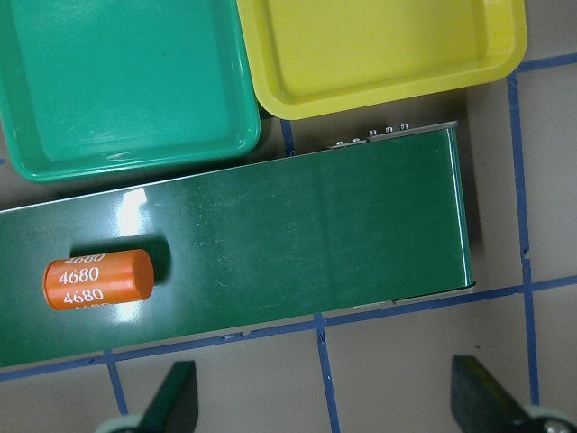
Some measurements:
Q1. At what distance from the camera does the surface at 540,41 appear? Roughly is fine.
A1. Roughly 42 cm.

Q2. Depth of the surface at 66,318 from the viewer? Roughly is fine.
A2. Roughly 40 cm.

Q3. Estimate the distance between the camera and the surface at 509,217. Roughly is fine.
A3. Roughly 46 cm.

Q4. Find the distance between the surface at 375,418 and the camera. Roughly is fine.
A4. Roughly 50 cm.

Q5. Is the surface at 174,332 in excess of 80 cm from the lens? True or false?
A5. False.

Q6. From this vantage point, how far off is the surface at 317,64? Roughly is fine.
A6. Roughly 42 cm.

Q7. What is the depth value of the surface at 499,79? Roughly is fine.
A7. Roughly 43 cm.

